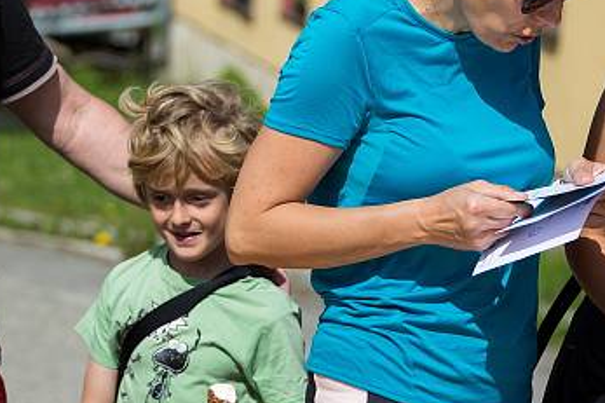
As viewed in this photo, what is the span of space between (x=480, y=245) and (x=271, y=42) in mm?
15950

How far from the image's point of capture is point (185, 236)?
4306 mm

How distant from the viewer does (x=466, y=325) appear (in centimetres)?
368

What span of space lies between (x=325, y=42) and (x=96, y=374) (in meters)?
1.16

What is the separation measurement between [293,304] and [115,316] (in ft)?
1.22

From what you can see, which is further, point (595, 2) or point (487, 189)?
point (595, 2)

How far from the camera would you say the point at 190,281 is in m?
4.35

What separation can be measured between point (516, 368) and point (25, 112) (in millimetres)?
1272

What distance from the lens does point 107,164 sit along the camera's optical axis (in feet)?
14.7

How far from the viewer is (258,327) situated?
14.0ft

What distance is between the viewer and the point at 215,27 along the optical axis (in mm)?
21125

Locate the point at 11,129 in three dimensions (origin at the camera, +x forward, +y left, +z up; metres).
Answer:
(16.71, 2.31, 0.57)

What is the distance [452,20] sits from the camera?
3591 mm

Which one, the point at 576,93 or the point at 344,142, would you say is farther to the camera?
the point at 576,93

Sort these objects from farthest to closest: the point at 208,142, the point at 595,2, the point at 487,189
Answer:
the point at 595,2, the point at 208,142, the point at 487,189

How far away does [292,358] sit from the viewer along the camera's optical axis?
14.0 ft

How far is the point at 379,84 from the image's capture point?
3.55m

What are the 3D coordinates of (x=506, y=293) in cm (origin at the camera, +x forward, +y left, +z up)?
(375, -36, -16)

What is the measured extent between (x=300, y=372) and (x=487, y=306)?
0.66 meters

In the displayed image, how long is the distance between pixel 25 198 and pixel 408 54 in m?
10.4

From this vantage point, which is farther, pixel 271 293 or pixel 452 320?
pixel 271 293

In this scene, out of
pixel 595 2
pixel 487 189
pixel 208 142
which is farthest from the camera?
pixel 595 2

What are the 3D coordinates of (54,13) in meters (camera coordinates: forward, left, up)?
(20.50, 2.40, 1.83)
